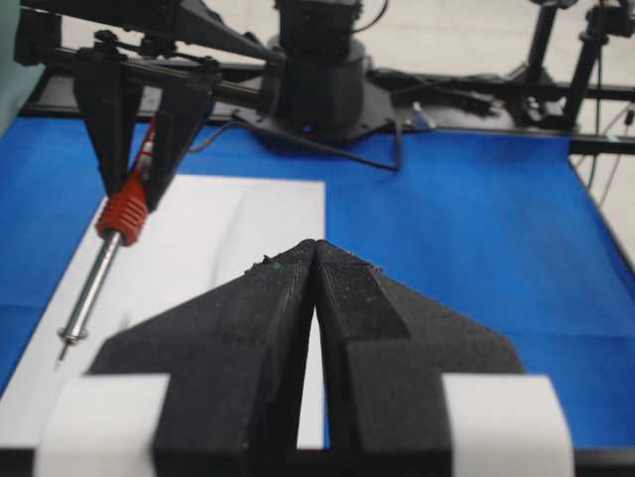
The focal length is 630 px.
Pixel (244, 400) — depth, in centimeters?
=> Roughly 5.0 cm
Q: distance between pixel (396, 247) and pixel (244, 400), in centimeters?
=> Roughly 51.4 cm
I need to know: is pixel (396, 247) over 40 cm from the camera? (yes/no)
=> Yes
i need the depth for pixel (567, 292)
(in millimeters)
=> Roughly 524 mm
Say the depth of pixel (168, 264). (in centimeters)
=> Roughly 52.5 cm
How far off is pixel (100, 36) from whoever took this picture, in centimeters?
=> Roughly 36.6 cm
